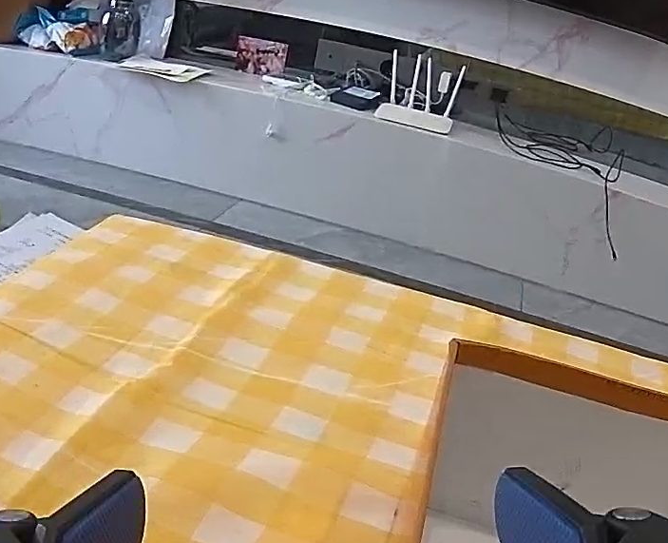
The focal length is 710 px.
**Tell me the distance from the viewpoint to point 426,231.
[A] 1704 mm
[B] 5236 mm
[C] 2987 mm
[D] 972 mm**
[A] 1704 mm

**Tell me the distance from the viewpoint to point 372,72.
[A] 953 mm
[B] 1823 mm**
[B] 1823 mm

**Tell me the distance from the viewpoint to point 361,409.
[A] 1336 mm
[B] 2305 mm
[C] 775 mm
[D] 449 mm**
[D] 449 mm

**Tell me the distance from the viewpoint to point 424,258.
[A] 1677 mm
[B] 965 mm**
[A] 1677 mm

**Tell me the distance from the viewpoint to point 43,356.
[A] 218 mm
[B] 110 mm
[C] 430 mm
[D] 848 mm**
[C] 430 mm

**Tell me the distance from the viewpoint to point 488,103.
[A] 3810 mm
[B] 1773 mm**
[B] 1773 mm

